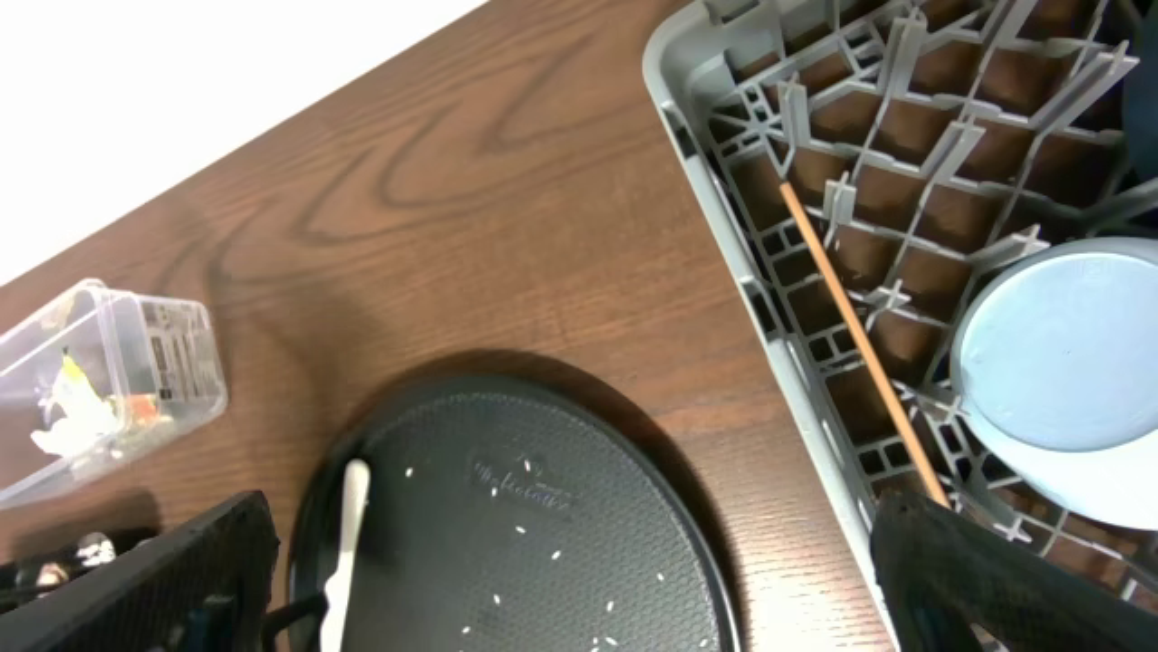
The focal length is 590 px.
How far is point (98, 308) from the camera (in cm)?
46.0
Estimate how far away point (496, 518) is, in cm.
42.3
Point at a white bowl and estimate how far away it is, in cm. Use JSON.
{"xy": [1055, 343], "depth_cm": 23.0}
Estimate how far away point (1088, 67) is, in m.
0.251
